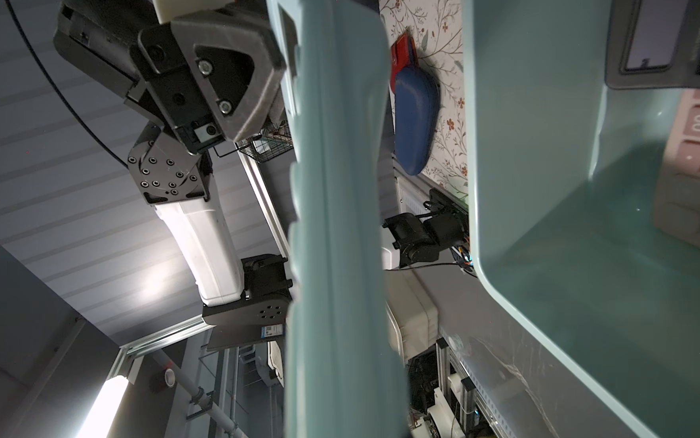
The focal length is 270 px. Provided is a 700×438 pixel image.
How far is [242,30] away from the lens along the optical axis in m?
0.108

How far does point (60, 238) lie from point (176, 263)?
0.232 m

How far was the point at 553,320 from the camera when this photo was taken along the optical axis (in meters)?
0.191

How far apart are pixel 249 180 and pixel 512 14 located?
2.023ft

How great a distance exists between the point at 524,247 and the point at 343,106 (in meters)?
0.233

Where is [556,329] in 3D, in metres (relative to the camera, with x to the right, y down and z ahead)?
(0.143, 0.071, 0.185)

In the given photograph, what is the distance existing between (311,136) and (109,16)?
22.7cm

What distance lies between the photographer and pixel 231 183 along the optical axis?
0.658m

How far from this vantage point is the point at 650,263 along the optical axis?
0.199m

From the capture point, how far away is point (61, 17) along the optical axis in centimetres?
17.8

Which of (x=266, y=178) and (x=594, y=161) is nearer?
(x=594, y=161)

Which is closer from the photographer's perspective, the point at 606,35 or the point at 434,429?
the point at 606,35

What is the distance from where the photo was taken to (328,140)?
63 mm

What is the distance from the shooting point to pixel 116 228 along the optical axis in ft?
2.058

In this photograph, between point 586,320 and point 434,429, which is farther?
point 434,429

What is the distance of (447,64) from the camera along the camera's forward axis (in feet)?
1.334

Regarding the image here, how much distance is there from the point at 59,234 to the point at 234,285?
1.769 feet

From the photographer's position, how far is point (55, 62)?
473mm

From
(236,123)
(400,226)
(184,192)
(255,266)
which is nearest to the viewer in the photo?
(236,123)

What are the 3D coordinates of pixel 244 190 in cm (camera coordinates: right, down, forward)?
(-26.8, -6.7, 67.4)

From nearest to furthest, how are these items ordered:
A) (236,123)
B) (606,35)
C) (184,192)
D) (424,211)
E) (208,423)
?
1. (236,123)
2. (606,35)
3. (184,192)
4. (424,211)
5. (208,423)

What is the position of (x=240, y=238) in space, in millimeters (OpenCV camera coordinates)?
(-300, 48, 731)

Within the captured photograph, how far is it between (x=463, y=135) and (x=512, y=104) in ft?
0.862
